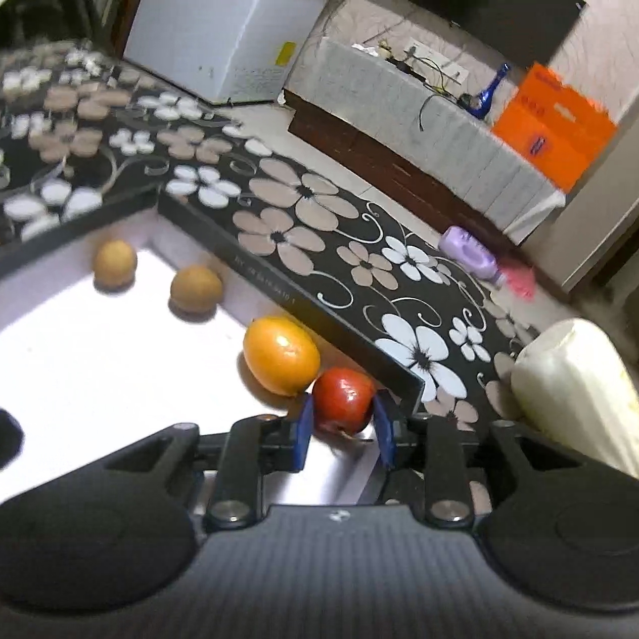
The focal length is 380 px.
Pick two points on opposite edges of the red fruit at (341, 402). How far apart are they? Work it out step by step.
True size ≈ 2.7 cm
Edge pixels: (333, 433), (350, 368)
Apparent size = √((350 − 333)² + (433 − 368)²) = 67 px
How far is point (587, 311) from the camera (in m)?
2.107
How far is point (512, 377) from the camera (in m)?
0.257
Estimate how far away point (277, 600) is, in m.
0.036
